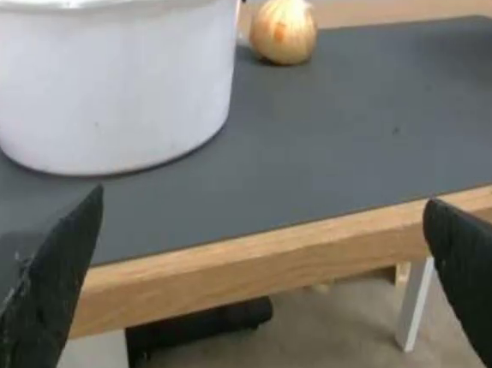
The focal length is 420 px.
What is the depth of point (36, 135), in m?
0.278
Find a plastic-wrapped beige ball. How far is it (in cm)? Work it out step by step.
Position in the image: (282, 30)
Endpoints: (251, 27), (316, 27)
Apparent size = 316 - 251 = 65 px
Physical size ≈ 7.4 cm
Depth = focal length × physical size / apparent size = 420 × 7.4 / 65 = 47.8 cm
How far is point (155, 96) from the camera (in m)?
0.275
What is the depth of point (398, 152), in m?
0.320
